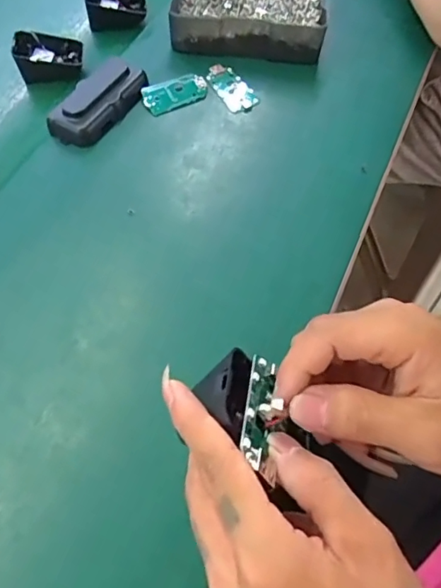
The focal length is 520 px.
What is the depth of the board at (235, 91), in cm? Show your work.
Opposite edges: (213, 65), (249, 111)
True size: about 5.8 cm
Size in pixels = sqrt((249 - 213)^2 + (111 - 65)^2) = 58 px
Depth = focal length * true size / size in pixels = 520 * 5.8 / 58 = 52.0 cm
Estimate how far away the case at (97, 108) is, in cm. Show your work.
Opposite edges: (133, 67), (61, 142)
True size: about 10.0 cm
Size in pixels = sqrt((133 - 61)^2 + (142 - 67)^2) = 104 px
Depth = focal length * true size / size in pixels = 520 * 10.0 / 104 = 50.0 cm
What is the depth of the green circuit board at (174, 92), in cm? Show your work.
Opposite edges: (143, 104), (207, 83)
True size: about 6.6 cm
Size in pixels = sqrt((207 - 143)^2 + (104 - 83)^2) = 67 px
Depth = focal length * true size / size in pixels = 520 * 6.6 / 67 = 51.2 cm
